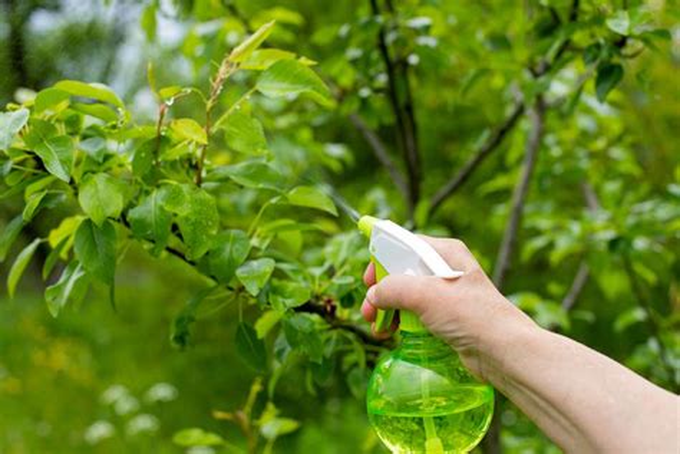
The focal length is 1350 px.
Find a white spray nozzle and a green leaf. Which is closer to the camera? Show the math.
White spray nozzle: pixel (406, 252), depth ≈ 115.4 cm
Green leaf: pixel (293, 82), depth ≈ 130.2 cm
Compare the depths: 115.4 < 130.2
Closer: white spray nozzle
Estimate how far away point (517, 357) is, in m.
1.111
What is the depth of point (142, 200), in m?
1.300
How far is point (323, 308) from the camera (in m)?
1.445
